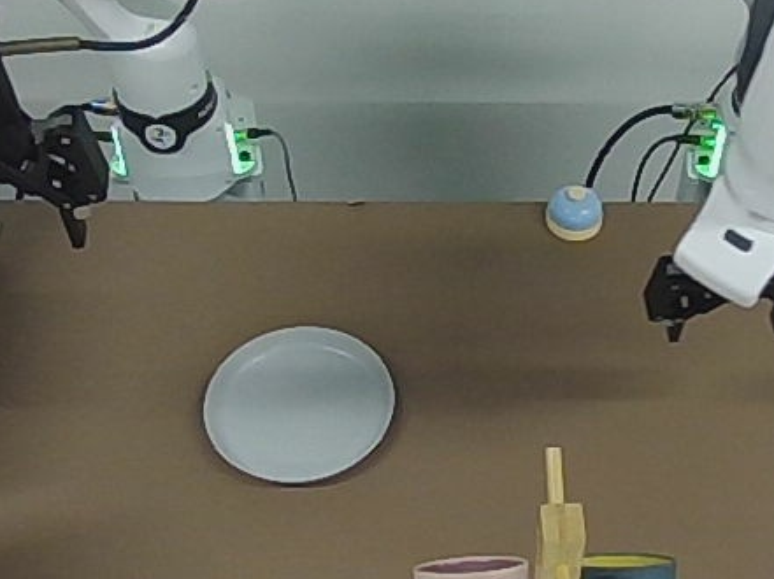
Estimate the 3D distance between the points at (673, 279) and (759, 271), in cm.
11.6
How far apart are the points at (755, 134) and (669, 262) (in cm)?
17.6
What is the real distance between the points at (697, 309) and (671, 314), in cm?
2.7
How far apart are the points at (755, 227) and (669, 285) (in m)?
0.12
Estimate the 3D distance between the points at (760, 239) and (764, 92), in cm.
11.1
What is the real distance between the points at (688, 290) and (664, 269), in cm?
4.3
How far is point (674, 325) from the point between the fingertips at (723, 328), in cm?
5.6
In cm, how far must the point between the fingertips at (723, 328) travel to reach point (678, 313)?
7.3
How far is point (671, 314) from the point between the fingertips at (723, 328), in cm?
7.3
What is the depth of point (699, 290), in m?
0.88
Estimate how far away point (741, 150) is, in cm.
71.9
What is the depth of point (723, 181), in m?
0.75
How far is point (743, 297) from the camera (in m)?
0.73
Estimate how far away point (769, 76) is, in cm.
64.9
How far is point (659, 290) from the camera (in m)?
0.86
